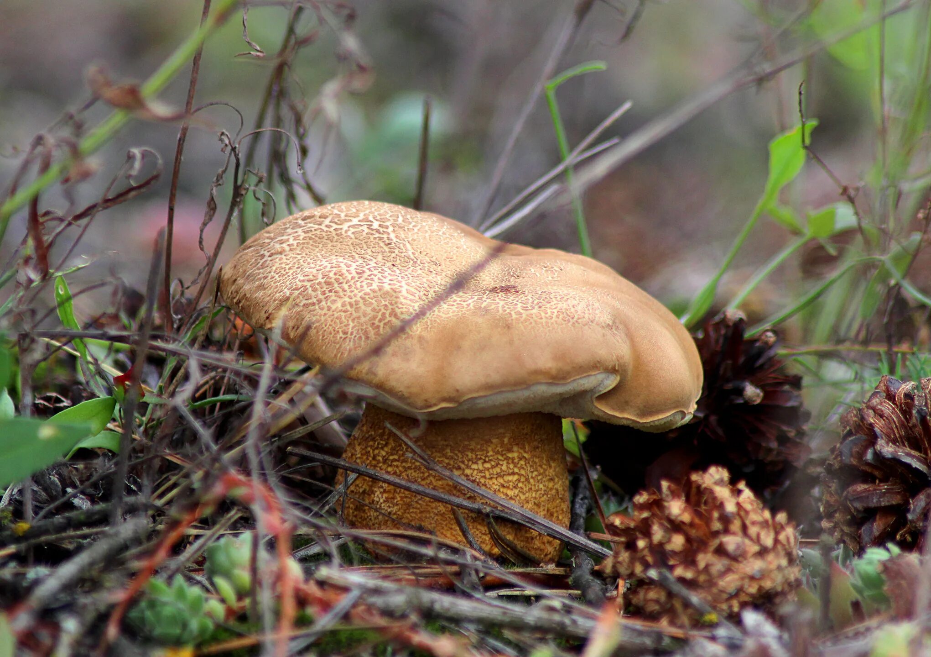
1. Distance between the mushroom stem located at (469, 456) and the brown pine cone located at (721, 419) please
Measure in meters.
about 0.07 meters
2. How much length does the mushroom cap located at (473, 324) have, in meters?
about 0.10 meters
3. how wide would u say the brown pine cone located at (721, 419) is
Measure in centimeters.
about 5 centimeters
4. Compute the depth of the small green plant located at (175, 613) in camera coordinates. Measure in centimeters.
about 17 centimeters
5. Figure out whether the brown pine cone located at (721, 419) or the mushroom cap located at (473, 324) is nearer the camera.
the mushroom cap
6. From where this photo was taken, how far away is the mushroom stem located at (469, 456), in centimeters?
about 23 centimeters
